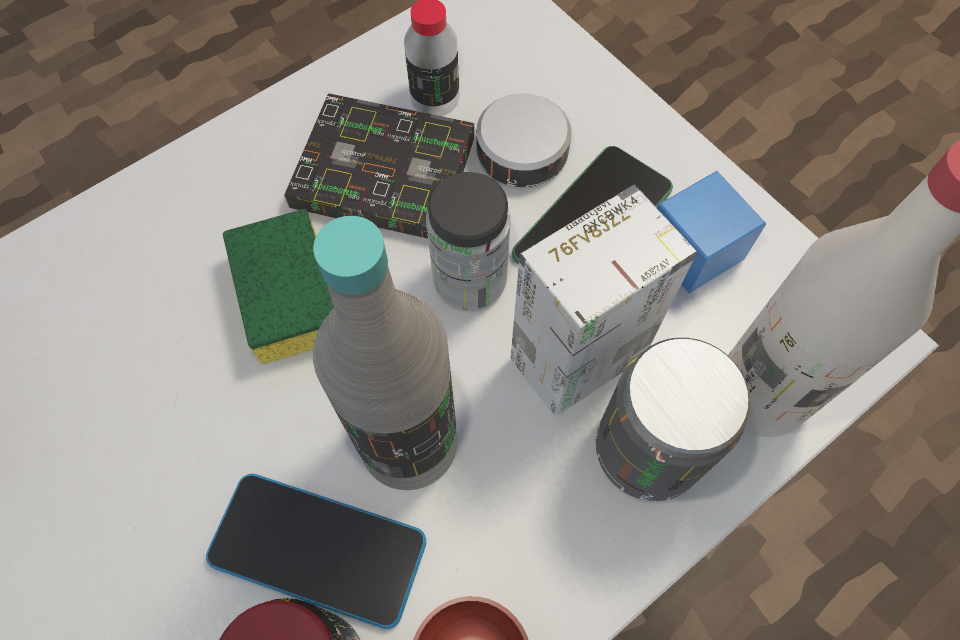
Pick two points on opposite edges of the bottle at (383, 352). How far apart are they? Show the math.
Physical size ≈ 7.3 cm
Endpoints: (313, 360), (447, 345)
Apparent size = sqrt((447 - 313)^2 + (360 - 345)^2) = 135 px
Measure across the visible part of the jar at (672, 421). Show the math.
Physical size ≈ 8.0 cm
Endpoints: (623, 372), (715, 464)
Apparent size = sqrt((715 - 623)^2 + (464 - 372)^2) = 130 px
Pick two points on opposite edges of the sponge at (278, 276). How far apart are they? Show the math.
Physical size ≈ 11.5 cm
Endpoints: (264, 220), (297, 353)
Apparent size = sqrt((297 - 264)^2 + (353 - 220)^2) = 137 px
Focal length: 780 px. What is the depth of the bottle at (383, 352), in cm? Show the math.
Distance = focal length * physical size / apparent size = 780 * 7.3 / 135 = 42.2 cm
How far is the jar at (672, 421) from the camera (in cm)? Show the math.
Distance = focal length * physical size / apparent size = 780 * 8.0 / 130 = 48.0 cm
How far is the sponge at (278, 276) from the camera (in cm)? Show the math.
Distance = focal length * physical size / apparent size = 780 * 11.5 / 137 = 65.5 cm
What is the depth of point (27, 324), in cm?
64.8
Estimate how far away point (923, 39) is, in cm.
160.9
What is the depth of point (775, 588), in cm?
115.5
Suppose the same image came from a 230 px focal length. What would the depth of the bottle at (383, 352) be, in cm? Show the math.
Distance = focal length * physical size / apparent size = 230 * 7.3 / 135 = 12.4 cm
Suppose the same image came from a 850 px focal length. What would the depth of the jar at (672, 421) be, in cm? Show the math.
Distance = focal length * physical size / apparent size = 850 * 8.0 / 130 = 52.3 cm
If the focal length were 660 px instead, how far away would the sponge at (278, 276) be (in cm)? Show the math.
Distance = focal length * physical size / apparent size = 660 * 11.5 / 137 = 55.4 cm
